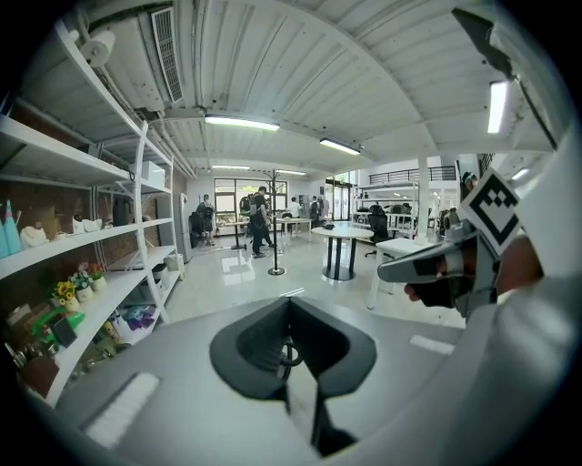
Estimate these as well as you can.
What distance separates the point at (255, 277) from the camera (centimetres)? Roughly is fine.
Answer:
Roughly 214 cm.
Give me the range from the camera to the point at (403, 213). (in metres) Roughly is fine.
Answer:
Roughly 3.03 m from the viewpoint.
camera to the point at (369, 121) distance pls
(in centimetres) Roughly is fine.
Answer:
The point at (369, 121) sits about 203 cm away.
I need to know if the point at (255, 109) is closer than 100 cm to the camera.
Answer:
No.
